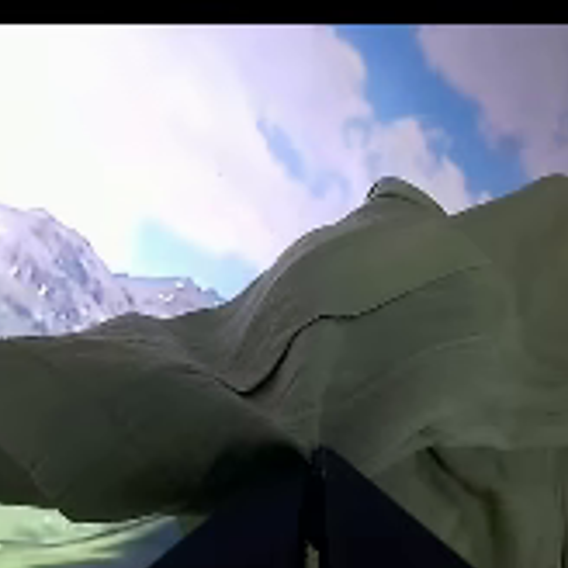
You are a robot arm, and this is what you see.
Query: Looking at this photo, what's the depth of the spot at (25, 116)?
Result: 14.0 in.
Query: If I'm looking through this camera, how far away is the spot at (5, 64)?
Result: 13.9 in.
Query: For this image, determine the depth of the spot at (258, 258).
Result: 15.9 in.
